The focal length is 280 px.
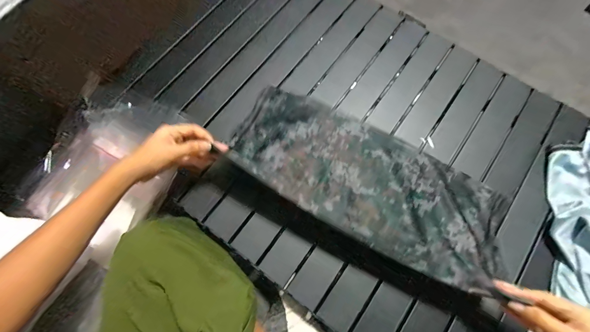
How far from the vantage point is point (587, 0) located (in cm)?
121.6

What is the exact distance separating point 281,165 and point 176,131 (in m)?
0.167

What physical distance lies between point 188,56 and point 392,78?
1.371ft

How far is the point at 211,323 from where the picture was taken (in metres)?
0.383

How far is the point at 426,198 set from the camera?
0.447 metres

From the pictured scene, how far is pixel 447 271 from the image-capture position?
37.1 centimetres

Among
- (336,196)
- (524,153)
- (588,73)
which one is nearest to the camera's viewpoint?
(336,196)

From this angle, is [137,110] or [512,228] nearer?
[512,228]

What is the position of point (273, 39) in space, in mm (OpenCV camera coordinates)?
(-47, -270, 588)

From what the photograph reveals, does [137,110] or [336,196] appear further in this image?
[137,110]

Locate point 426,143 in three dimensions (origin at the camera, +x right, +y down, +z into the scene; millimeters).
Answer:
(246, -42, 514)

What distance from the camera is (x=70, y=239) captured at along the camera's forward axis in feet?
1.068

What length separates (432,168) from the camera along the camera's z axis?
1.545 feet

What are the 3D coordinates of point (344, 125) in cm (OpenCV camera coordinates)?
(8.6, -7.0, 47.7)

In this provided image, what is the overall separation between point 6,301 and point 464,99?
2.361ft

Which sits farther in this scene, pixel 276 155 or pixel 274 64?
pixel 274 64

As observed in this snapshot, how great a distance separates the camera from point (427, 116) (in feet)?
1.747

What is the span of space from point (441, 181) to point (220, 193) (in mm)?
378

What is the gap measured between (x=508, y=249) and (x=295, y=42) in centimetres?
54.7

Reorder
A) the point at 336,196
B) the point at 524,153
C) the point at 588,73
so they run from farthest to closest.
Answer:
the point at 588,73 > the point at 524,153 > the point at 336,196

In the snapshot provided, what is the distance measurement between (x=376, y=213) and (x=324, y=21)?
0.425 m

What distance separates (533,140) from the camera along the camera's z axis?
51.6 centimetres

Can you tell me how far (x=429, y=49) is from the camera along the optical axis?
0.576m
